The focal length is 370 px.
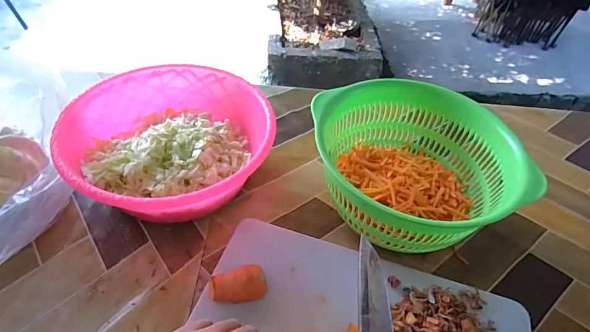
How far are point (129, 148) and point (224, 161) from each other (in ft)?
0.364

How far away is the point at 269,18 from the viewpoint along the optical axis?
7.661 ft

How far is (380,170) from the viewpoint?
1.527 feet

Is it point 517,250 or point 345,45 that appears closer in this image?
point 517,250

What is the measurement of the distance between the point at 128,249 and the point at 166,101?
8.79 inches

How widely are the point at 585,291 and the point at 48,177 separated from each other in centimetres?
61.2

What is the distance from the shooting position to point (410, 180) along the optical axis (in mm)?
447

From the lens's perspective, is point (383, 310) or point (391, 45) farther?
point (391, 45)

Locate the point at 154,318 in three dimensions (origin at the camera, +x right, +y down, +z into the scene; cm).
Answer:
(-13.8, 15.0, 36.1)

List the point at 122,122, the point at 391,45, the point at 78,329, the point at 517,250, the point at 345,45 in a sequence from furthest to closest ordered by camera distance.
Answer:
1. the point at 391,45
2. the point at 345,45
3. the point at 122,122
4. the point at 517,250
5. the point at 78,329

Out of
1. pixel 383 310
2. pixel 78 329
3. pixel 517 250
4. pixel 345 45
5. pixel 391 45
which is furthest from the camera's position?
pixel 391 45

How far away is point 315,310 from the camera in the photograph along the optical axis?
375mm

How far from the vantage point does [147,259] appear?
40.5 centimetres

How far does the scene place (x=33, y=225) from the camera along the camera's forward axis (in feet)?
1.278

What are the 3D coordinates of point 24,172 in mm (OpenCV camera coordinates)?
(-304, 7, 411)

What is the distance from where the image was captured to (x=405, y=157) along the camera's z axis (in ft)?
1.579

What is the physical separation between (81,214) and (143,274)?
11.7 cm

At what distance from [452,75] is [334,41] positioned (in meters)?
0.811

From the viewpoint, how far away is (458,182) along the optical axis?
0.456 meters

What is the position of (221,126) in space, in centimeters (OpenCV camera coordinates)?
(-10.0, -5.3, 49.7)

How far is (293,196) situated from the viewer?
0.484 m

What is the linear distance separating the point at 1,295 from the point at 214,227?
0.217m
